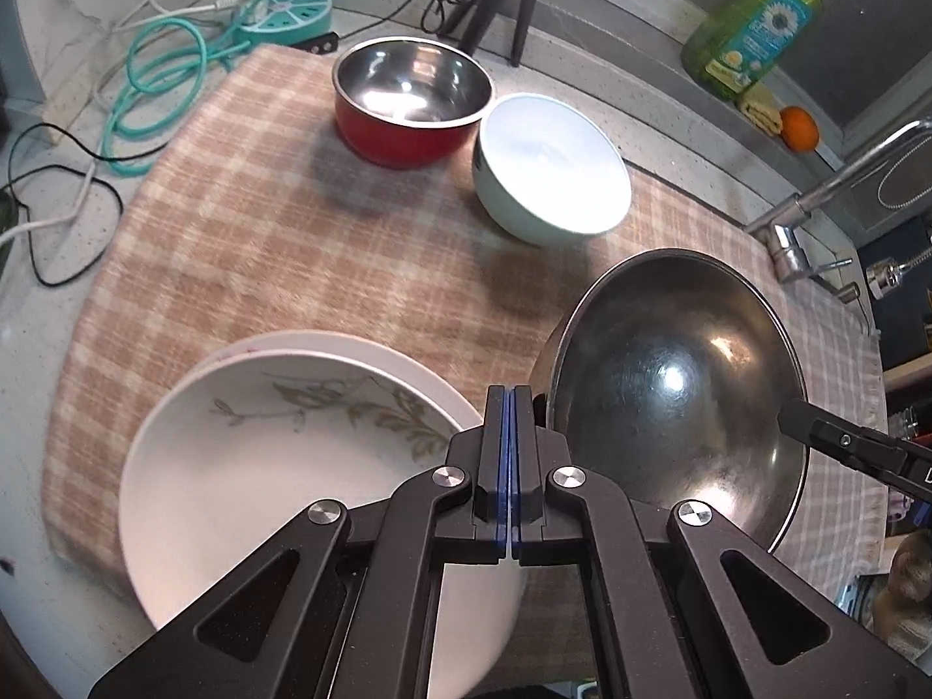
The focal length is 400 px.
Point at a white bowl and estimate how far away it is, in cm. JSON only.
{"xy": [552, 170], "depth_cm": 27.5}
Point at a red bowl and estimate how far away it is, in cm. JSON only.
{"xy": [408, 102], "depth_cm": 26.8}
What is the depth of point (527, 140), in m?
0.264
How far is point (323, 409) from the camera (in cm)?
16.3
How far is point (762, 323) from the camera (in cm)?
17.1
